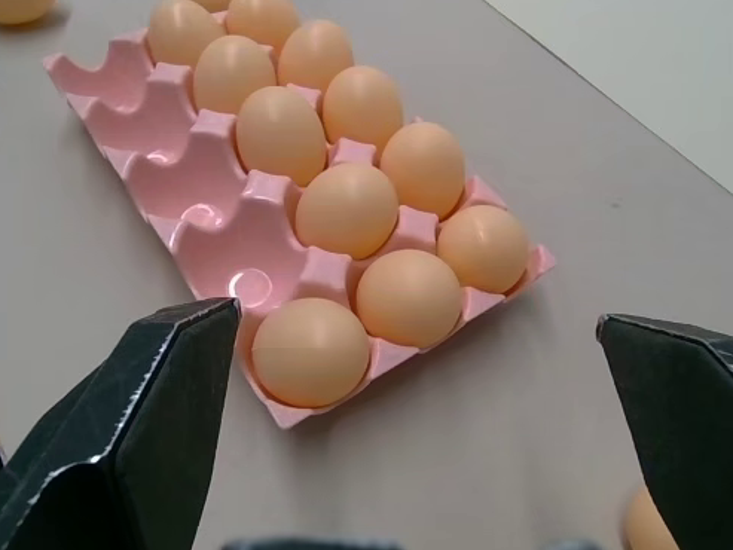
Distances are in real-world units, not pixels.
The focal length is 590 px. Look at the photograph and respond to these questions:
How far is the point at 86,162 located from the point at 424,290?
0.615 ft

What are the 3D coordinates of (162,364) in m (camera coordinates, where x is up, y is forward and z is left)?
(-0.010, 0.068, 0.024)

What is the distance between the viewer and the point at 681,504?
0.256ft

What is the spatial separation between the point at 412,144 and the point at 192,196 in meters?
0.098

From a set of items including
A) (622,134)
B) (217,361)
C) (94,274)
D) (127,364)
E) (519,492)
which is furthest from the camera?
(622,134)

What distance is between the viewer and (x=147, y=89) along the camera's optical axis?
28.1 cm

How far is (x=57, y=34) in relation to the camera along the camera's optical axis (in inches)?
13.99

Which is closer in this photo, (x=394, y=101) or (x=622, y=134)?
(x=394, y=101)

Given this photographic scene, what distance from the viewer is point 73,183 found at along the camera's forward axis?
281 mm

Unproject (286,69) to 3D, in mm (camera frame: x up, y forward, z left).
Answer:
(103, 297, 40)

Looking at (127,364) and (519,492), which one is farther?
(519,492)

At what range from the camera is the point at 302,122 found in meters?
0.256

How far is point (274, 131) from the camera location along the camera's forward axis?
0.827 ft

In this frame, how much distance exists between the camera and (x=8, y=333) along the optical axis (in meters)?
0.228

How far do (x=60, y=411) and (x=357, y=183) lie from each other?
18.2cm

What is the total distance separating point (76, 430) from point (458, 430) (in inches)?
6.85

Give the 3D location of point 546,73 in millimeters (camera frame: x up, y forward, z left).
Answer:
(130, 377, -116)

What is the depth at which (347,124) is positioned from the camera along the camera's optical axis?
273mm

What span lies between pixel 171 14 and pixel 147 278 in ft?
0.461

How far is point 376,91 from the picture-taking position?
27.4cm

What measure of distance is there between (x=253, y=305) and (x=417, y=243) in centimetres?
7.0

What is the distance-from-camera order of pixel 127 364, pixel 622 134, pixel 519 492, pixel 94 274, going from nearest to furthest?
pixel 127 364 → pixel 519 492 → pixel 94 274 → pixel 622 134
